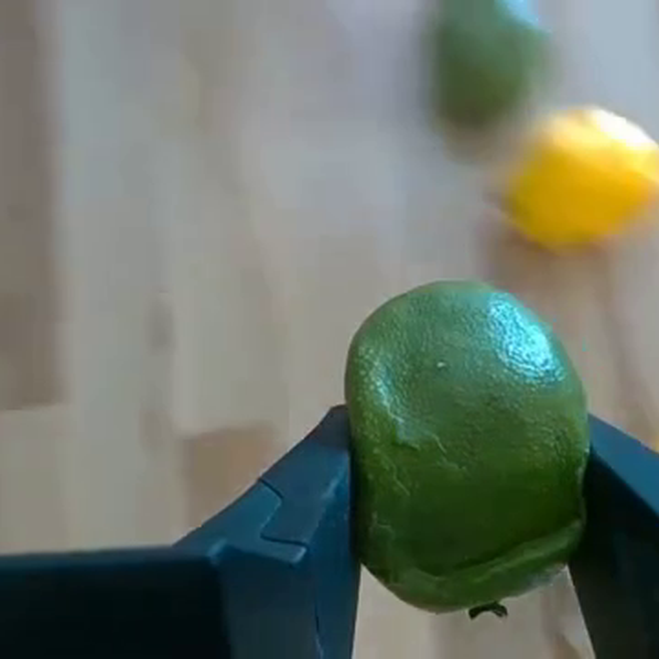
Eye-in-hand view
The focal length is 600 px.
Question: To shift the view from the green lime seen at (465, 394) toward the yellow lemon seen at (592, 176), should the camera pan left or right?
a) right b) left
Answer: a)

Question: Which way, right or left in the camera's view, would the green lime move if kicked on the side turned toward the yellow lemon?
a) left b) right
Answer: a)

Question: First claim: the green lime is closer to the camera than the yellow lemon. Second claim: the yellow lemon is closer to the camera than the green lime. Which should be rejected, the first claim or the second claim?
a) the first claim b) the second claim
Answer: b)

